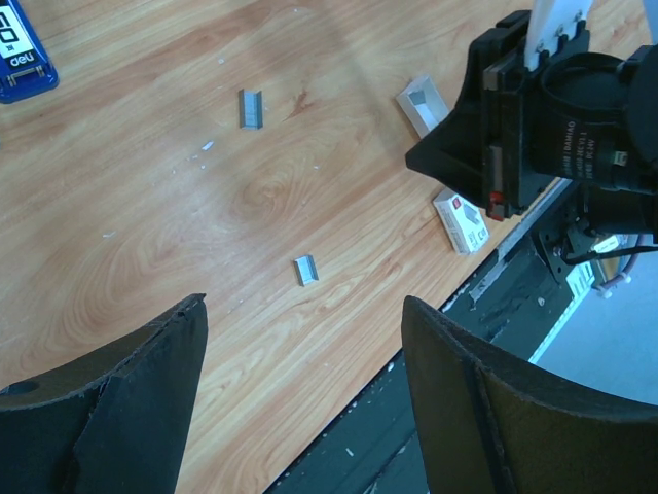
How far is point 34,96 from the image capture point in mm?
221

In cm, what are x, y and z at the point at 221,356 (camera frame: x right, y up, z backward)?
(-6.9, -7.0, -28.1)

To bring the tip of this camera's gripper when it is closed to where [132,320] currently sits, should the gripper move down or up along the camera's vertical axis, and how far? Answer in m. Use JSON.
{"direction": "down", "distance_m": 0.024}

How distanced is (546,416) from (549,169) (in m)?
0.200

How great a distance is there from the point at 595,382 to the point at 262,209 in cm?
45.8

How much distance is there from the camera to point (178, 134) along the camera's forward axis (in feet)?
0.860

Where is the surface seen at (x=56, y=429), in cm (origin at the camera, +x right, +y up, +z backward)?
(-3.6, -2.4, -5.6)

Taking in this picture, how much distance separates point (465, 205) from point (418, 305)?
0.258 meters

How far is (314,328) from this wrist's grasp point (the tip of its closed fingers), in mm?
174

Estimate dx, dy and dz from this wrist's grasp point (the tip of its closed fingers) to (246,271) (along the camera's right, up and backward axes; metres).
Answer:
(-0.046, 0.003, -0.140)

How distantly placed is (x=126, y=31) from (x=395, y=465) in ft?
1.179

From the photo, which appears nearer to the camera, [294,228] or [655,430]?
[655,430]

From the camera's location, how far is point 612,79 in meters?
0.205

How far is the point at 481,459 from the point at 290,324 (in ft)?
0.760

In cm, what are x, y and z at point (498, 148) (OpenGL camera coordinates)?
(8.8, 5.1, -23.7)

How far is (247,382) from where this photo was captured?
0.955 feet

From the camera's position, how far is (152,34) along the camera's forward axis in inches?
9.93

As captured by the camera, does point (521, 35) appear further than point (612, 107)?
Yes

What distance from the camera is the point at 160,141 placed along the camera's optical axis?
0.842 feet

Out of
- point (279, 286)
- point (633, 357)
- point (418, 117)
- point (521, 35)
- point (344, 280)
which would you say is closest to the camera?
point (521, 35)

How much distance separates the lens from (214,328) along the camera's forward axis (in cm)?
27.8

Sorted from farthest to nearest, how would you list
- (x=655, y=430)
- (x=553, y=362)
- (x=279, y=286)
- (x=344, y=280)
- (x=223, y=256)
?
(x=553, y=362), (x=344, y=280), (x=279, y=286), (x=223, y=256), (x=655, y=430)

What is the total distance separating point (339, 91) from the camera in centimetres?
32.5

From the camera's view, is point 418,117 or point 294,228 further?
point 418,117

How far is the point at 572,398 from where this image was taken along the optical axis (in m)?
0.072

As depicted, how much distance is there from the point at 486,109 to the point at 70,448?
9.01 inches

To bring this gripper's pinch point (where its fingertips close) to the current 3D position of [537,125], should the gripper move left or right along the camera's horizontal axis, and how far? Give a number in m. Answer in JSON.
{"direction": "right", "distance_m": 0.111}
